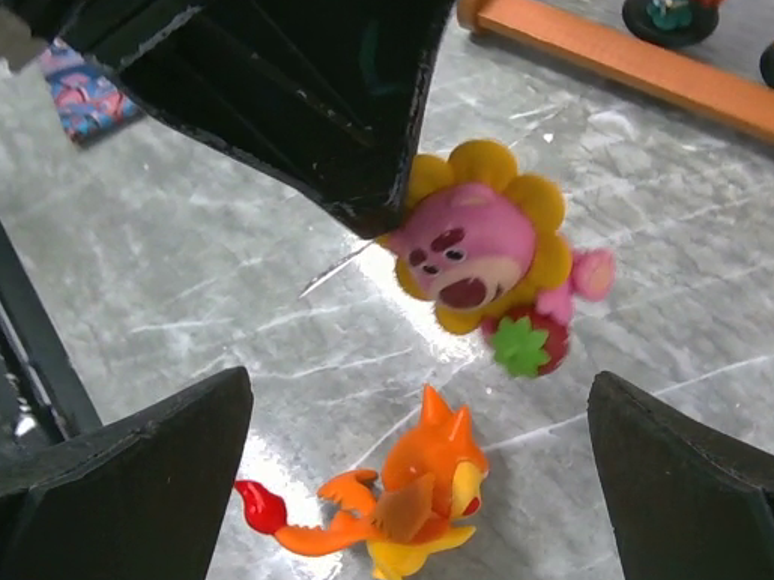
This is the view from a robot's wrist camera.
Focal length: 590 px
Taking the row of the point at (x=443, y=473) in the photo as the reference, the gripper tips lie above it.
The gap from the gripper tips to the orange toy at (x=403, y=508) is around 56 millimeters.
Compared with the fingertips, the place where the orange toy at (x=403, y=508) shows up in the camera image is lower.
